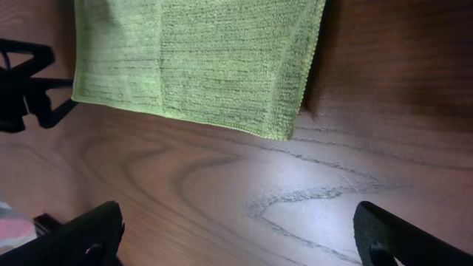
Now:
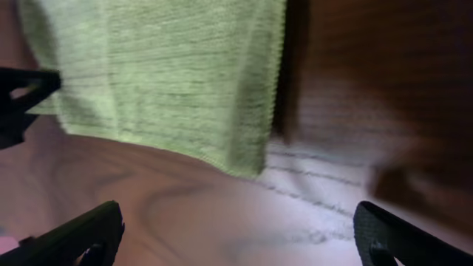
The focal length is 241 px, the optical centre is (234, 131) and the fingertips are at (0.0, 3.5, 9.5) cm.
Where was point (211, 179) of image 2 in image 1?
[246, 150]
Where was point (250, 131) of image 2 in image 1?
[286, 106]
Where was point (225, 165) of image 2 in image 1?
[262, 132]
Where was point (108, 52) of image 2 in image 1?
[161, 41]
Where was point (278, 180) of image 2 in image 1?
[304, 149]
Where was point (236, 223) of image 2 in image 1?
[265, 185]
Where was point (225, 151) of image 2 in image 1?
[263, 123]
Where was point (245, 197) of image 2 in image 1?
[275, 163]
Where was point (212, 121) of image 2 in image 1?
[251, 102]
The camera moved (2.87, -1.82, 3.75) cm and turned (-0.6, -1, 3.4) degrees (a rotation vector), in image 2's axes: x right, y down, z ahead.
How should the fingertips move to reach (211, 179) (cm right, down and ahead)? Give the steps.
Match in image 1: (246, 150)
Lens distortion: small
With the camera's turn undone = (246, 150) rotated by (0.6, 1, -3.4) degrees = (251, 147)
Shift in x = 251 - 211 = 40 px
Pixels from centre = 251 - 234 = 17 px
Depth = (focal length * move right - pixels from centre * move ahead) / shift = (241 * 2.87 - 17 * 3.75) / 40 = (691.67 - 63.75) / 40 = 627.92 / 40 = 15.7 cm
Right of the camera = (x - centre x) * depth / focal length = (211 - 234) * 15.7 / 241 = -1.5 cm
Down from the camera = (y - centre y) * depth / focal length = (179 - 131) * 15.7 / 241 = 3.1 cm
Offset = (right, down, depth) - fingertips = (-1.5, 3.1, 15.7) - (0.0, 3.5, 9.5) = (-1.5, -0.4, 6.2) cm
Between the fingers? no
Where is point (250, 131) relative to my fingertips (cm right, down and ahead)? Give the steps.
Match in image 1: (286, 106)
Lens distortion: small
With the camera's turn undone = (286, 106) rotated by (0.6, 1, -3.4) degrees = (289, 100)
Shift in x = 289 - 250 = 39 px
Pixels from centre = 289 - 234 = 55 px
Depth = (focal length * move right - pixels from centre * move ahead) / shift = (241 * 2.87 - 55 * 3.75) / 39 = (691.67 - 206.25) / 39 = 485.42 / 39 = 12.4 cm
Right of the camera = (x - centre x) * depth / focal length = (250 - 234) * 12.4 / 241 = 0.8 cm
Down from the camera = (y - centre y) * depth / focal length = (131 - 131) * 12.4 / 241 = 0.0 cm
Offset = (right, down, depth) - fingertips = (0.8, 0.0, 12.4) - (0.0, 3.5, 9.5) = (0.8, -3.5, 2.9) cm
Between the fingers? no
